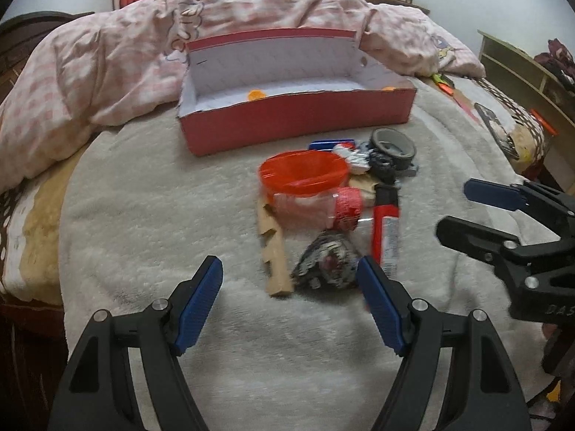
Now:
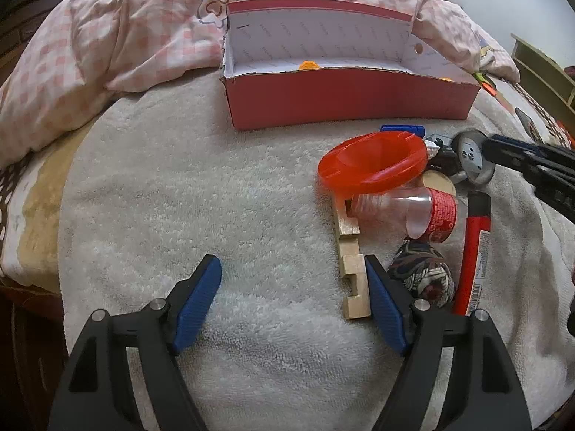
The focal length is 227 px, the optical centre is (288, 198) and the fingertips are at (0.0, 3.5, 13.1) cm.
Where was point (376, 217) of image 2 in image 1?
[295, 215]
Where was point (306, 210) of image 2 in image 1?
[242, 214]
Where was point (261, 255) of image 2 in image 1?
[209, 248]
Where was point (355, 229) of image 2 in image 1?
[274, 225]
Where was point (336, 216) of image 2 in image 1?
[261, 217]
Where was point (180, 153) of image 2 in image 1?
[151, 177]
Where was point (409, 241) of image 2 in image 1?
[326, 232]
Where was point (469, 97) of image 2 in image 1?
[406, 103]
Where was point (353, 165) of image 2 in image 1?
[279, 178]
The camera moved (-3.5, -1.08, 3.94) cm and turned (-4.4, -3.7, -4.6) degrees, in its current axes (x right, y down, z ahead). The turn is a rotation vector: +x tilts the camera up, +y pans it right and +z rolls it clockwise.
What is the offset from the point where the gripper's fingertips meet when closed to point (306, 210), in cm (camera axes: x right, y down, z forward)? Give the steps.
Same point in image 1: (242, 214)
Lens distortion: small
Corrected for the turn = (242, 214) rotated by (4.4, 3.7, 4.6) degrees = (257, 193)
Parallax in x = 257 - 306 = -49 px
Pixels from centre = 257 - 288 = -31 px
Depth = (focal length × move right - pixels from centre × move ahead) / parallax = (227 × (-3.5) - (-31) × 3.94) / (-49) = (-794.5 - (-122.14)) / (-49) = -672.36 / (-49) = 13.7 cm
Right of the camera = (x - centre x) × depth / focal length = (306 - 288) × 13.7 / 227 = 1.1 cm
Down from the camera = (y - centre y) × depth / focal length = (210 - 198) × 13.7 / 227 = 0.7 cm
Offset = (right, down, depth) - fingertips = (1.1, 0.7, 13.7) - (0.0, 3.5, 13.1) = (1.1, -2.8, 0.6) cm
Is that point where the fingertips would close? no
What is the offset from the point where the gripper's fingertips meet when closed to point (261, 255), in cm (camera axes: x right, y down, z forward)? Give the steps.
Same point in image 1: (209, 248)
Lens distortion: too large to triangulate
Estimated depth ≈ 11.8 cm
Right of the camera = (x - centre x) × depth / focal length = (261 - 288) × 11.8 / 227 = -1.4 cm
Down from the camera = (y - centre y) × depth / focal length = (255 - 198) × 11.8 / 227 = 3.0 cm
Offset = (right, down, depth) - fingertips = (-1.4, 3.0, 11.8) - (0.0, 3.5, 13.1) = (-1.4, -0.5, -1.3) cm
Is that point where the fingertips would close? yes
